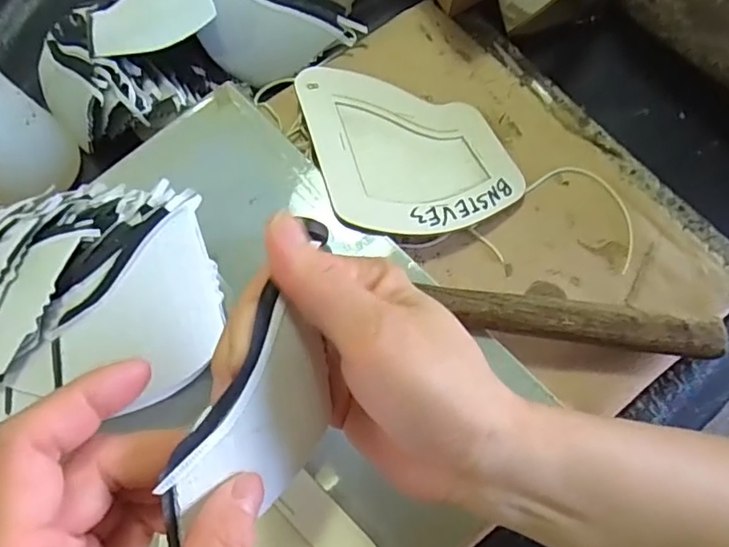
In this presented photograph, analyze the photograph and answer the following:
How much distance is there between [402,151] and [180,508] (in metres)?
0.24

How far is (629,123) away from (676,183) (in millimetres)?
53

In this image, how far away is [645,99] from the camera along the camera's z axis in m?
0.39

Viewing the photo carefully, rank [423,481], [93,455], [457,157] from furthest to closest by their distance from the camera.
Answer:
[457,157]
[423,481]
[93,455]

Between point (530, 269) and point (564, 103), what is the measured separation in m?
0.12

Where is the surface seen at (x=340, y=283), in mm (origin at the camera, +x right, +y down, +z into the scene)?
(-8, 3, 184)

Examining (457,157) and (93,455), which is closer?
(93,455)

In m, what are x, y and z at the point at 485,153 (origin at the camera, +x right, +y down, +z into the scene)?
(0.077, -0.077, 0.351)

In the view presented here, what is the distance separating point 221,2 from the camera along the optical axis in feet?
1.15

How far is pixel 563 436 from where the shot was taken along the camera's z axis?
198mm

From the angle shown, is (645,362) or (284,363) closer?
(284,363)

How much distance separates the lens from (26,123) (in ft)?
1.05

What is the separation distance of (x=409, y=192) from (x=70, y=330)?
19.4cm

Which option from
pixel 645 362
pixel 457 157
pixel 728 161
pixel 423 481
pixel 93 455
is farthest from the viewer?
pixel 728 161

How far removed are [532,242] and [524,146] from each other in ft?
0.22

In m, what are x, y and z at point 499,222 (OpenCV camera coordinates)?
(0.084, -0.032, 0.344)

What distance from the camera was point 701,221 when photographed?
1.127 ft

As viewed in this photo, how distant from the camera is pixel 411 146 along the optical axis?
0.35m

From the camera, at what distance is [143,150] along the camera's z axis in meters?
0.33

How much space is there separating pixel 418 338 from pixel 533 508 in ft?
0.26

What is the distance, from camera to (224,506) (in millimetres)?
172

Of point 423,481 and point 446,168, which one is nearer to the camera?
point 423,481

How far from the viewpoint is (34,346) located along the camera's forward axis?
0.25 m
